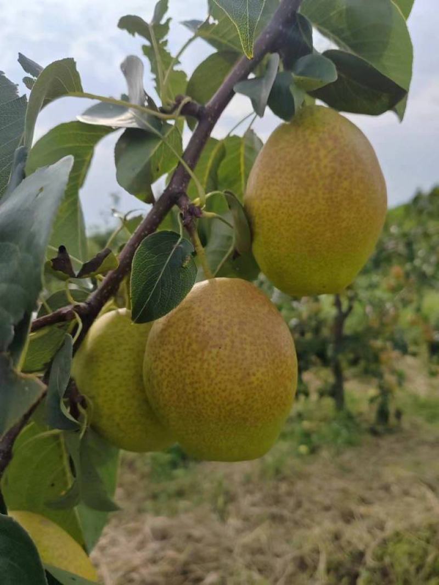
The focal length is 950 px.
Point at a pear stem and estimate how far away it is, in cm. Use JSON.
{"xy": [201, 253], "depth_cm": 48.0}
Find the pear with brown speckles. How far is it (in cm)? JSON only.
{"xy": [316, 202], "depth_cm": 46.7}
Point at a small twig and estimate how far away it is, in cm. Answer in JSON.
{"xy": [185, 107], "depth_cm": 50.4}
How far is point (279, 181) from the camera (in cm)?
47.4
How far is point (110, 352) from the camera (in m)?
0.495
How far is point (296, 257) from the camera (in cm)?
47.3
